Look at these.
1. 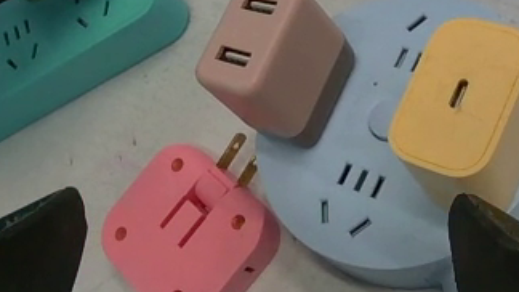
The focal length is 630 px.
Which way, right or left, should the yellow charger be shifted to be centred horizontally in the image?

left

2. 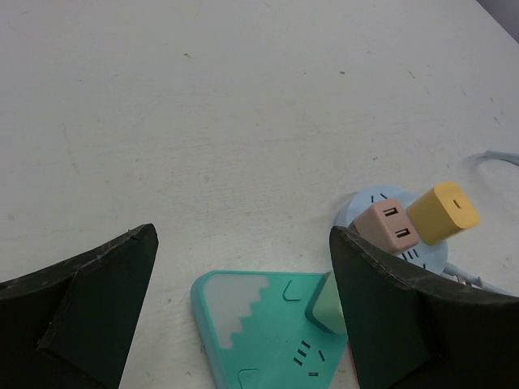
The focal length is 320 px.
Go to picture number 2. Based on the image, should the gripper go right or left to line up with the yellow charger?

right

